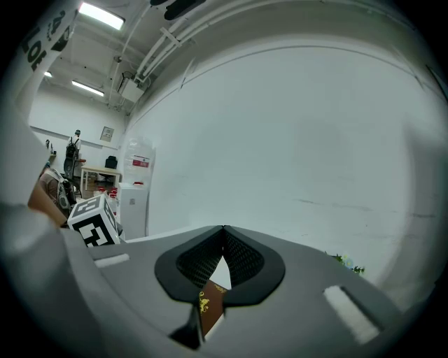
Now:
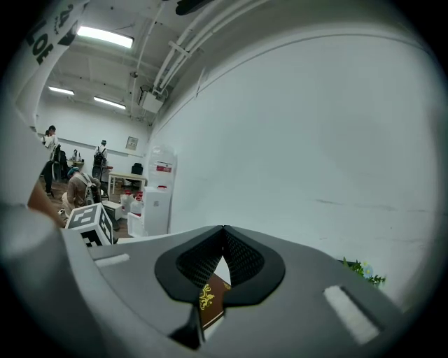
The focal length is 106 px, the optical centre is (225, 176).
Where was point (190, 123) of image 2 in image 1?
[172, 115]
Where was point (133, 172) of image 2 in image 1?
[107, 166]
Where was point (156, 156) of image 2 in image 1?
[132, 149]
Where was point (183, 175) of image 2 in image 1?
[161, 170]
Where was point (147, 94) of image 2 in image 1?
[128, 81]
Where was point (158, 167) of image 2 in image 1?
[134, 161]
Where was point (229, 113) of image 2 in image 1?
[215, 109]
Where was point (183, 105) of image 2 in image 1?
[165, 96]
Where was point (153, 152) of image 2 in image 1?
[130, 144]
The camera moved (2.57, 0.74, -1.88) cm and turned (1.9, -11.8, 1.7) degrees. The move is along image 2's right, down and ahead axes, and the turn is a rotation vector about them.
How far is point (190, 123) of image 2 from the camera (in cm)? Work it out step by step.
Match in image 1: (172, 115)
Lens distortion: too large to triangulate
Depth by eye ~ 107.8 cm
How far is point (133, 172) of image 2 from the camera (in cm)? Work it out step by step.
Match in image 1: (107, 166)
Lens distortion: too large to triangulate
Depth by eye ~ 341.6 cm
